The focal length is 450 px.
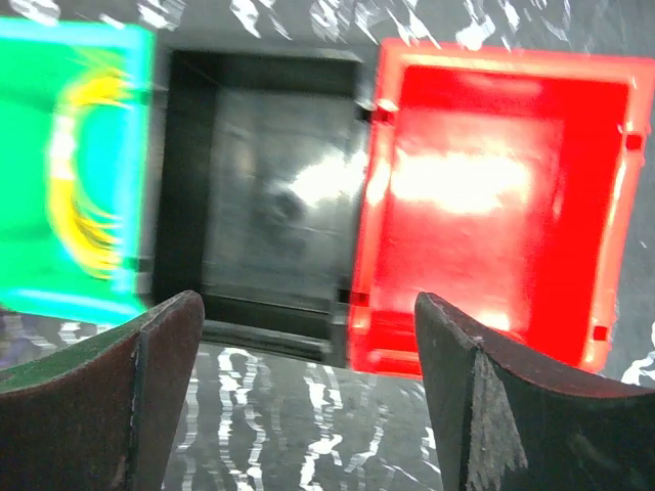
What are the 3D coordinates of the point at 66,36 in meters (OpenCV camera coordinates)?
(-0.141, -0.112, 0.237)

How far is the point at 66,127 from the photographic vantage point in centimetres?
31.1

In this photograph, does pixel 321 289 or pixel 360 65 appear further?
pixel 321 289

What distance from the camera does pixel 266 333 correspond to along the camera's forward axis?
27.1cm

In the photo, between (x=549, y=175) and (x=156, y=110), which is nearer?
(x=156, y=110)

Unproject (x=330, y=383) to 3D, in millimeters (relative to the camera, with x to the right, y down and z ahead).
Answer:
(2, 97, 311)

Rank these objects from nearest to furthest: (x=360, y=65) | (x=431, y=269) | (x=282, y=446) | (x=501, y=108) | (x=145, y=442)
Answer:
(x=145, y=442)
(x=360, y=65)
(x=501, y=108)
(x=431, y=269)
(x=282, y=446)

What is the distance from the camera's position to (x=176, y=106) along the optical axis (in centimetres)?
24.2

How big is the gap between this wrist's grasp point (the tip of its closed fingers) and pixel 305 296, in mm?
158

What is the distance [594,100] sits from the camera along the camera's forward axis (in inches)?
8.47

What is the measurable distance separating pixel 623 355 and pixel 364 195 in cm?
20.4

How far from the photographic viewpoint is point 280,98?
0.30 m

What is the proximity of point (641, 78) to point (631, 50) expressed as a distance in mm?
96

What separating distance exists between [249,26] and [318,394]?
259mm

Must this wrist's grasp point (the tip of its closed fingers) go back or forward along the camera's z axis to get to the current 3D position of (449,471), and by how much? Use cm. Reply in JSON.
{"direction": "back", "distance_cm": 4.1}

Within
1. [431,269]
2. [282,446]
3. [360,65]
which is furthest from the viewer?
[282,446]

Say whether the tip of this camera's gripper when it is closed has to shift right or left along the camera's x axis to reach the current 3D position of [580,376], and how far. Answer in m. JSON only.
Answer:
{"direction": "right", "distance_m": 0.050}

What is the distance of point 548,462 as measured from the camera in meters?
0.06

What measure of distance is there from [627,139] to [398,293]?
6.05 inches

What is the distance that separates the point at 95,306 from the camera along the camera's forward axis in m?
0.28

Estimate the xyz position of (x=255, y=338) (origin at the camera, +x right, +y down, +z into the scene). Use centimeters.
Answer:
(-4.4, 5.7, 27.2)

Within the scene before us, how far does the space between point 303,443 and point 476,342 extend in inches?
10.22

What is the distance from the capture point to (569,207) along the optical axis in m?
0.25

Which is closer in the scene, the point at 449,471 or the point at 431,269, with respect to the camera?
the point at 449,471

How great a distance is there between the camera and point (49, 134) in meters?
0.31

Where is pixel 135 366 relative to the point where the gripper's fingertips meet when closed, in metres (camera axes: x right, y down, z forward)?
(-0.034, 0.007, -0.053)
